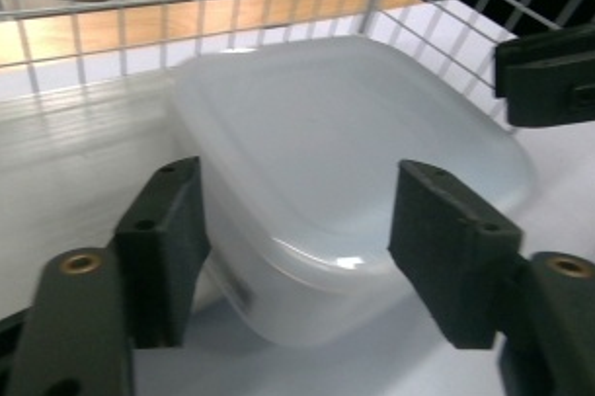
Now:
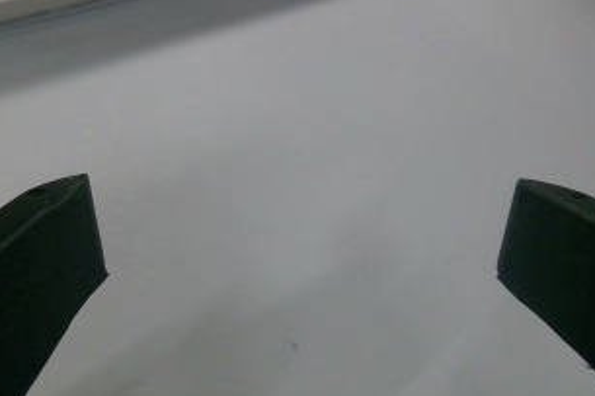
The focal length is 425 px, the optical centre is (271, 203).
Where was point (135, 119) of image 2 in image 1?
out of view
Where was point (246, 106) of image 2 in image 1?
out of view
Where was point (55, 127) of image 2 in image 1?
out of view
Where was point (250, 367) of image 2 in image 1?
out of view
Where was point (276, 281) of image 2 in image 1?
out of view
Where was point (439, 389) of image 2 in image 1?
out of view
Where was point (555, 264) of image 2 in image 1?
on the gripper
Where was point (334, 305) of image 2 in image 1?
out of view
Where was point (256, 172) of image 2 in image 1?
out of view
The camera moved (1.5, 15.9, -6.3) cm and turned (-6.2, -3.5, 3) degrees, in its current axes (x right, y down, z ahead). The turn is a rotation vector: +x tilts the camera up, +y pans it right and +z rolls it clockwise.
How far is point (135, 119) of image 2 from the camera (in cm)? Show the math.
Same point in image 1: out of view, so can't triangulate
Estimated depth ≈ 17.9 cm
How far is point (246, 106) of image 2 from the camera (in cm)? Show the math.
Same point in image 1: out of view, so can't triangulate
Estimated depth ≈ 19.3 cm
